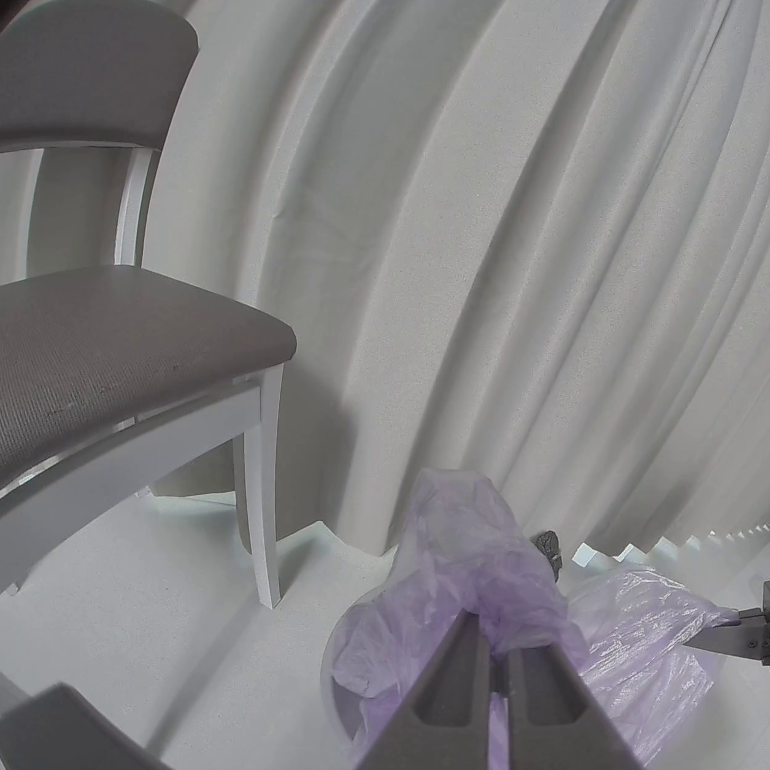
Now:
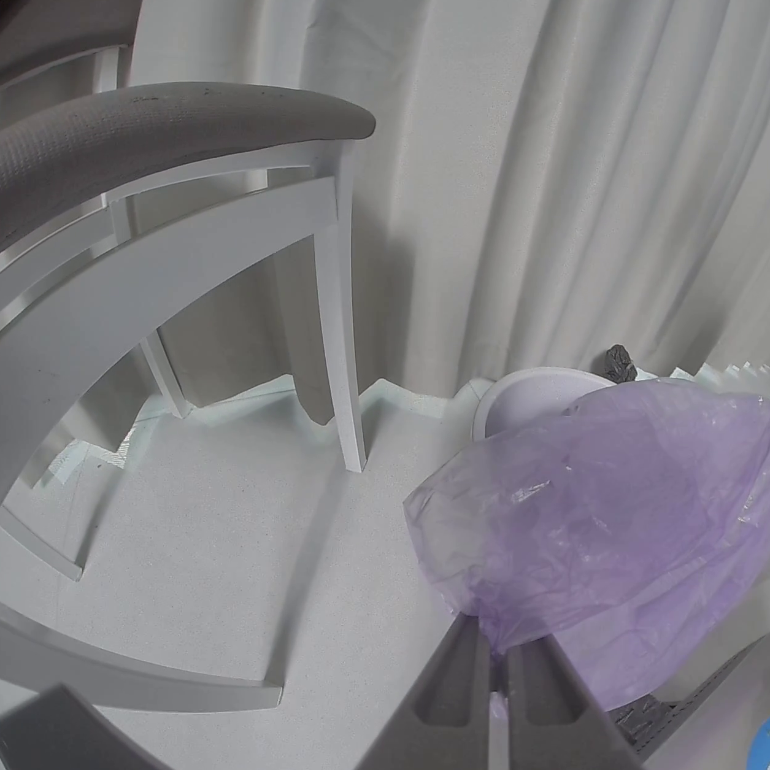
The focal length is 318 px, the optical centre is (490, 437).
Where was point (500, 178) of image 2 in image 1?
[439, 377]
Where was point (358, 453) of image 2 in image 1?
[270, 592]
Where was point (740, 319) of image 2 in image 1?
[701, 496]
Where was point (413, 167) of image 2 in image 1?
[368, 350]
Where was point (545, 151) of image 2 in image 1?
[496, 347]
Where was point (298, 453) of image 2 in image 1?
[224, 571]
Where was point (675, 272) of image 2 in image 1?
[618, 467]
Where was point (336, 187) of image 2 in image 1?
[261, 395]
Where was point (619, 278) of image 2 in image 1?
[559, 469]
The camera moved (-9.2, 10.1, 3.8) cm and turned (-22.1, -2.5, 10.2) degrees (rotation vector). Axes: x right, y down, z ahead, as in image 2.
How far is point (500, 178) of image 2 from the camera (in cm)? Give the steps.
Same point in image 1: (439, 377)
Lens distortion: too large to triangulate
Depth ≈ 32.8 cm
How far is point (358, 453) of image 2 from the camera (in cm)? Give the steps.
Same point in image 1: (270, 592)
Lens distortion: too large to triangulate
Depth ≈ 44.4 cm
